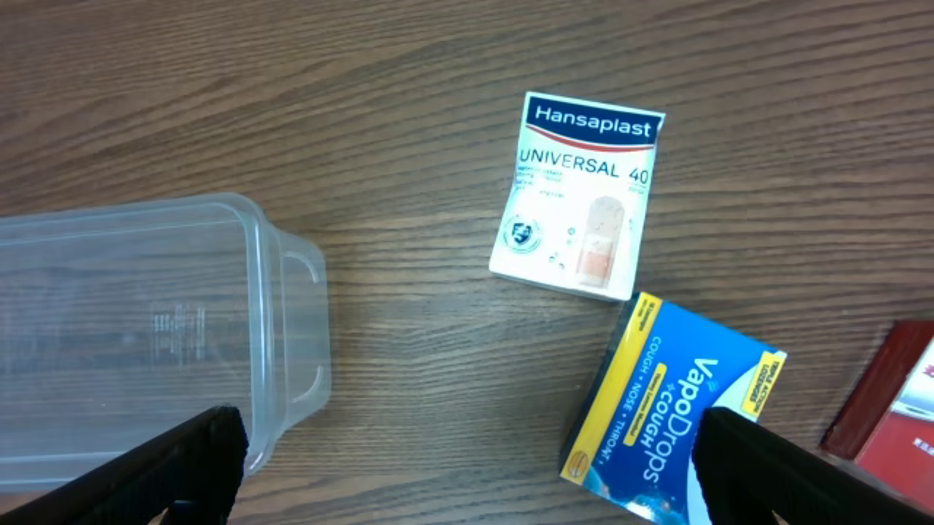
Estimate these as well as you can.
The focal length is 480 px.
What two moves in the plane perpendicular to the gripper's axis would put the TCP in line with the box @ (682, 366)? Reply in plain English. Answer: The sideways and vertical offset from the gripper's axis to the box @ (682, 366) is 11.7 centimetres to the right and 8.5 centimetres down.
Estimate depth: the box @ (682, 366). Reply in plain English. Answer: Looks like 25.2 centimetres.
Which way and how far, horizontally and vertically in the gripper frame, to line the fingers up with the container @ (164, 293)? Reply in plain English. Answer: The gripper should go 21.1 centimetres to the left and 8.7 centimetres down.
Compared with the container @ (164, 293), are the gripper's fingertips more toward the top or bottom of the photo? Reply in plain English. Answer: The gripper's fingertips are closer to the bottom edge than the container @ (164, 293).
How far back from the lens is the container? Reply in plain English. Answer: 33.0 centimetres, roughly.
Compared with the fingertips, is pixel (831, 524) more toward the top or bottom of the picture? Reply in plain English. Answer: Pixel (831, 524) is nearer the bottom of the picture than the fingertips.
